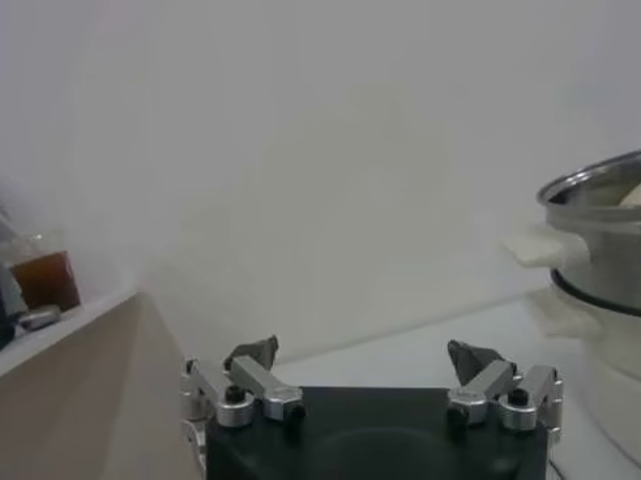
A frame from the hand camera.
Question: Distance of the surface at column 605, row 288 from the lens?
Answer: Approximately 28 centimetres.

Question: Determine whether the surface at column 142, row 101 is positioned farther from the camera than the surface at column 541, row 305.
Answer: Yes.

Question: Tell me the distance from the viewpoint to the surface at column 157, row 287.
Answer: It's 71 centimetres away.

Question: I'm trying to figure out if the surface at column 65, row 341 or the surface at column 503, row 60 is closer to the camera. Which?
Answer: Should be the surface at column 503, row 60.

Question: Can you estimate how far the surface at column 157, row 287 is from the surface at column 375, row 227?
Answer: Looks like 37 centimetres.

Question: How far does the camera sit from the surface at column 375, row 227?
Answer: Looks like 66 centimetres.

